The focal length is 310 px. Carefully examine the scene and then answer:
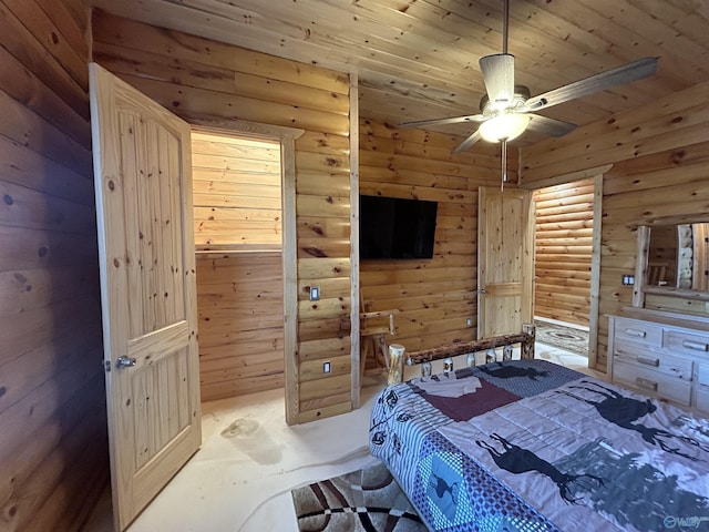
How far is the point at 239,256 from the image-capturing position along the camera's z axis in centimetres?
310

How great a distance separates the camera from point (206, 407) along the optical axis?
2898 mm

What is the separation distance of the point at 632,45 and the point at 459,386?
283 centimetres

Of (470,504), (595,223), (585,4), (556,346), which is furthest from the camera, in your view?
(556,346)

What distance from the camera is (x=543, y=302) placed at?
6.46 metres

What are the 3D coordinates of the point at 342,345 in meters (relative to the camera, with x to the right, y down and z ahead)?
(-0.10, 0.71, 2.77)

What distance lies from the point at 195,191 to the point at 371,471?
2.80 m

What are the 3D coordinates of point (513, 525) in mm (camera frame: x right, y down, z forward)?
(477, 780, 923)

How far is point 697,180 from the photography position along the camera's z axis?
2.89 metres

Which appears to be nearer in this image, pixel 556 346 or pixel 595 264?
pixel 595 264

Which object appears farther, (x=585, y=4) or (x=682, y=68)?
(x=682, y=68)

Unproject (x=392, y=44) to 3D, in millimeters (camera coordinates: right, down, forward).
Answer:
(283, -1636, 2277)

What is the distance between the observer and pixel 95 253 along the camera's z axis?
200cm

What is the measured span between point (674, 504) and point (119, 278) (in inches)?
94.6

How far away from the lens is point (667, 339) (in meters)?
2.67

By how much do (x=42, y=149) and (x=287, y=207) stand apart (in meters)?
1.38

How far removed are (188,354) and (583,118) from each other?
15.5ft

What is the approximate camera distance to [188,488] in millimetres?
1892

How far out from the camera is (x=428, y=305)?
402cm

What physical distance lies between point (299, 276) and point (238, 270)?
2.98 feet

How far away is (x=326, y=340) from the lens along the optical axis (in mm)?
2695

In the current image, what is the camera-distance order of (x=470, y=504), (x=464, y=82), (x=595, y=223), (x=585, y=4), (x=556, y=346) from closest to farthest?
1. (x=470, y=504)
2. (x=585, y=4)
3. (x=464, y=82)
4. (x=595, y=223)
5. (x=556, y=346)

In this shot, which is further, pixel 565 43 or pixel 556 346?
pixel 556 346
